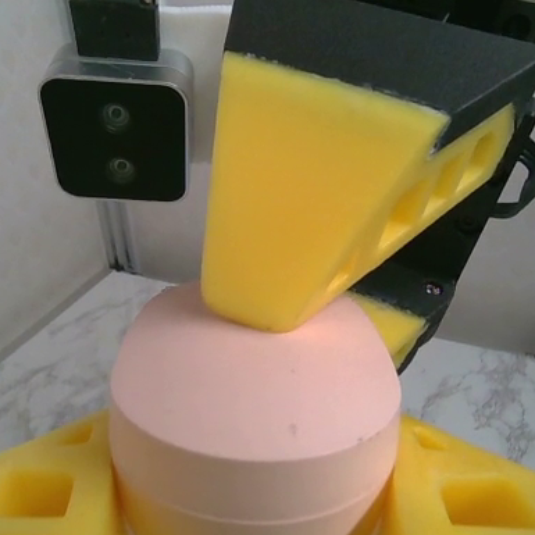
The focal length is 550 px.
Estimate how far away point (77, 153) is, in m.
0.161
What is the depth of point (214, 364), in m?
0.070
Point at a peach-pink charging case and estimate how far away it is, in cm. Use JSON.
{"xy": [253, 439], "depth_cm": 5.9}
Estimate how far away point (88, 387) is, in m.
0.651
